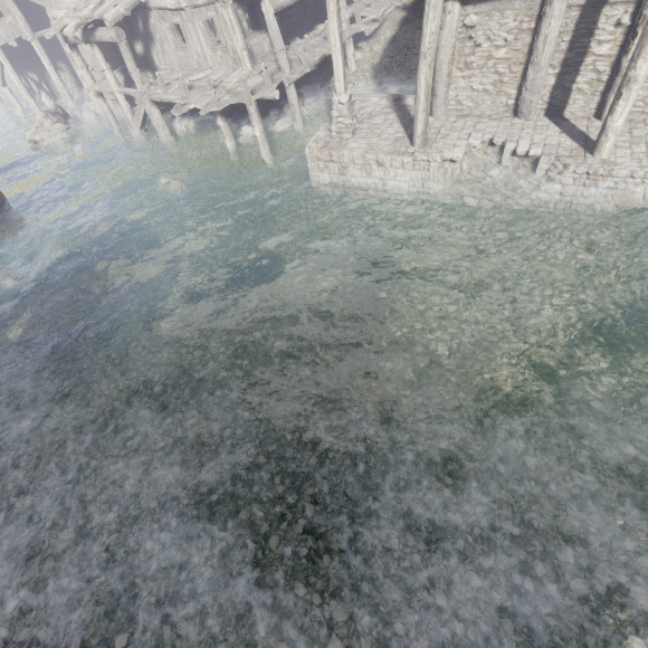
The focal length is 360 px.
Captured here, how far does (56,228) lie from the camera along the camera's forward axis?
50.7 feet

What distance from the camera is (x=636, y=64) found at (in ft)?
25.4

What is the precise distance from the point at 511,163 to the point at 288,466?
10.4 m

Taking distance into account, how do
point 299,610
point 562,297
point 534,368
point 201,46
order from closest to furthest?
point 299,610 → point 534,368 → point 562,297 → point 201,46

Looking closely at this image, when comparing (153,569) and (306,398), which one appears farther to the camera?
(306,398)

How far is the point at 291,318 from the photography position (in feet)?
31.3

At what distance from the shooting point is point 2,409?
9025 mm

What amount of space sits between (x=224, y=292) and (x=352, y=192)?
18.8 feet

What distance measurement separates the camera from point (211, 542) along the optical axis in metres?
6.30

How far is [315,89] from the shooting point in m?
17.5

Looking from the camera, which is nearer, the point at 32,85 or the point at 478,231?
the point at 478,231

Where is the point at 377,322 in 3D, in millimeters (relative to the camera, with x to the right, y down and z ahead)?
(1318, -43, 8932)

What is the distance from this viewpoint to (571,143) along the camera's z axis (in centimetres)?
987

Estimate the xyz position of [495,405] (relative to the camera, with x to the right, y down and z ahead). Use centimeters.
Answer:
(337, 159, 709)

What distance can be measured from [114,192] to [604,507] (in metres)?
20.0

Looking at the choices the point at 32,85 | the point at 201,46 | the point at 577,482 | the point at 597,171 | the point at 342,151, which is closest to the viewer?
the point at 577,482

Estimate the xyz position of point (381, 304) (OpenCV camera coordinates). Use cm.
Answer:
(149, -51, 928)

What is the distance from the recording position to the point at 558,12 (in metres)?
8.95

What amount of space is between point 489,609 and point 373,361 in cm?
461

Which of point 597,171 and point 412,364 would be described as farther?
point 597,171

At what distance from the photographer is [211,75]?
52.4 feet

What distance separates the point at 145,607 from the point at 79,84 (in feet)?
117

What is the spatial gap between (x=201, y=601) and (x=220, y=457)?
92.1 inches
